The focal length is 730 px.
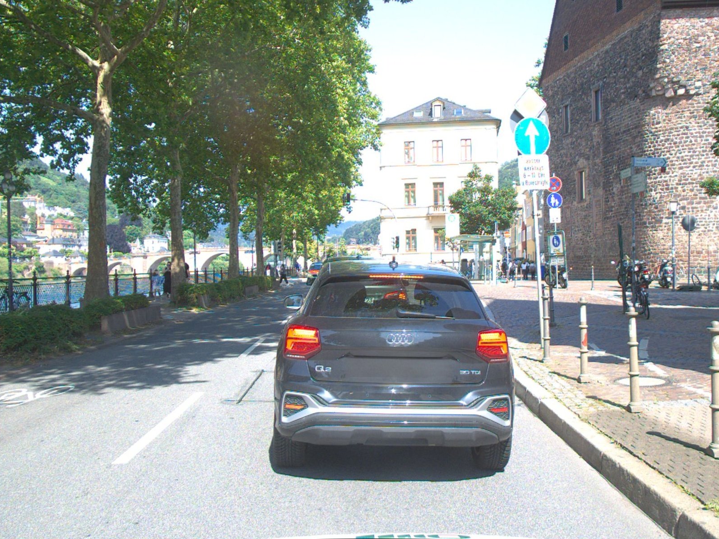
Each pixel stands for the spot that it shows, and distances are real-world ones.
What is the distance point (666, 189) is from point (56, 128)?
30.5 metres

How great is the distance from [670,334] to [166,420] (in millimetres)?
8651

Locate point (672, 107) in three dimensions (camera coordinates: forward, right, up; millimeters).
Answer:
(38872, 16908, 8378)

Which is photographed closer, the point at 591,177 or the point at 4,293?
the point at 4,293

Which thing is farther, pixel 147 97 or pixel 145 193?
pixel 145 193

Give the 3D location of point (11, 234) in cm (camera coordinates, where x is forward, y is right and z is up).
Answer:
(1986, -944, 90)

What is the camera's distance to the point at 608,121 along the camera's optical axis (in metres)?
44.5

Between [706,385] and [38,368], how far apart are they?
32.4 feet

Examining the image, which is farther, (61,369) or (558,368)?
(61,369)

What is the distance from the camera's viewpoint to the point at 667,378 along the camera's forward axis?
311 inches

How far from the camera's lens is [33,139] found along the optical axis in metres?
23.8

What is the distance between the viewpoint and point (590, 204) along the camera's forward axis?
47026 mm

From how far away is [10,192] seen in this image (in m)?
23.1

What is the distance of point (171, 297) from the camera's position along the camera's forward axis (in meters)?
33.1

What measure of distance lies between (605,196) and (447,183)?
81.2 ft

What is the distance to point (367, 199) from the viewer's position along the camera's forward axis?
180 ft

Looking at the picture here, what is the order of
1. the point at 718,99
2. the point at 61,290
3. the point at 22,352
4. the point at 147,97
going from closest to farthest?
the point at 22,352, the point at 718,99, the point at 147,97, the point at 61,290

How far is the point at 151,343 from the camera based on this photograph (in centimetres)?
1524

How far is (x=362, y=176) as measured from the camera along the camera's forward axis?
1917 inches

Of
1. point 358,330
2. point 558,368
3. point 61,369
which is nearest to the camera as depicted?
point 358,330

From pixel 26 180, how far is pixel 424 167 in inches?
1935

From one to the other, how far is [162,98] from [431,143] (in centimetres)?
4856

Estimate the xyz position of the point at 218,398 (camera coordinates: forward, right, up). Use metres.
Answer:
(8.04, -1.56, -1.35)
